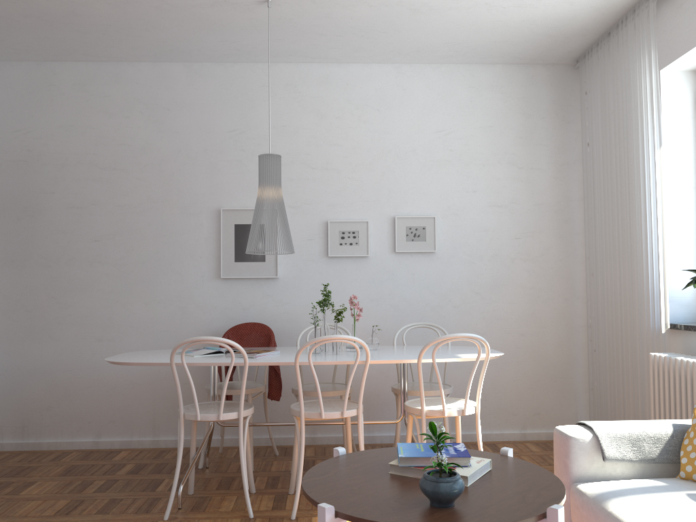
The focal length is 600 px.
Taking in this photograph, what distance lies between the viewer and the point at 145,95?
4587 mm

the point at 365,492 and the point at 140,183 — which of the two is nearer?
the point at 365,492

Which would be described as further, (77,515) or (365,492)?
(77,515)

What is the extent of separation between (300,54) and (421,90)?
0.97 meters

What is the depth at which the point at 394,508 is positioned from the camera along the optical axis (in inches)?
49.4

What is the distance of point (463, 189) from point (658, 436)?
2745 millimetres

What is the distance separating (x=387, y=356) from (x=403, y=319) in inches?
49.2

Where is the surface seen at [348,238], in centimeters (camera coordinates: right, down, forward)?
(0, -25, 456)

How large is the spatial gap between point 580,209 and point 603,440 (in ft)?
9.39

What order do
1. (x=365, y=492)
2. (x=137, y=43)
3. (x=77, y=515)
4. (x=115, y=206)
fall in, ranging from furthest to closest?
(x=115, y=206) > (x=137, y=43) > (x=77, y=515) > (x=365, y=492)

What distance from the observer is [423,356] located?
3.35 m

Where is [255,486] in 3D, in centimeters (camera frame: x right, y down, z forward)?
(-54, 126, 354)

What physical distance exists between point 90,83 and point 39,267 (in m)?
1.44

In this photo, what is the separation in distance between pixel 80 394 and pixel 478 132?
11.8 feet

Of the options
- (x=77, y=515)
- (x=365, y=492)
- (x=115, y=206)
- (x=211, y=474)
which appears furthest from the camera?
(x=115, y=206)

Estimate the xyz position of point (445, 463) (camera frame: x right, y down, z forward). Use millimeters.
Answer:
(206, 406, 1275)

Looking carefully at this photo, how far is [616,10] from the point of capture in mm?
3826

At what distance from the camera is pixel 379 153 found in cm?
464

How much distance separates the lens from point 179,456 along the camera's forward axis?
3087mm

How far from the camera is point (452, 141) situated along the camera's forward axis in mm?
4665

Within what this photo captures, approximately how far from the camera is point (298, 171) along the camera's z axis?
15.1 ft

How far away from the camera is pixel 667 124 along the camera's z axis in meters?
3.61
